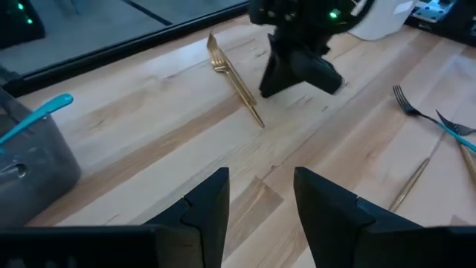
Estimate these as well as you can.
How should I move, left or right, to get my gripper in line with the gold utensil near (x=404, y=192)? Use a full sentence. Horizontally, the gold utensil near (x=404, y=192) is offset from the gripper to the right.
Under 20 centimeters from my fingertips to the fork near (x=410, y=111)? No.
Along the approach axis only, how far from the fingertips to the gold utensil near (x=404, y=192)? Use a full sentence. The fingertips would draw even with the gold utensil near (x=404, y=192) after a forward move of 13.3 centimeters.
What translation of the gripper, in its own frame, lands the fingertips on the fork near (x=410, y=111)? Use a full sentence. The hand-frame displacement from the fingertips to the fork near (x=410, y=111) is 24.0 centimeters right, 3.0 centimeters down and 24.8 centimeters forward.
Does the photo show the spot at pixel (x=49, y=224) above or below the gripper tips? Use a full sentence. The spot at pixel (x=49, y=224) appears below the gripper tips in the photo.
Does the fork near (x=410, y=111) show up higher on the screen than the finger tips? Yes.
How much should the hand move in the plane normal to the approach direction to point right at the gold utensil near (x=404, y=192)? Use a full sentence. To line the gripper up with the gold utensil near (x=404, y=192) in its own frame, it should move 17.2 centimeters right and 9.4 centimeters down.
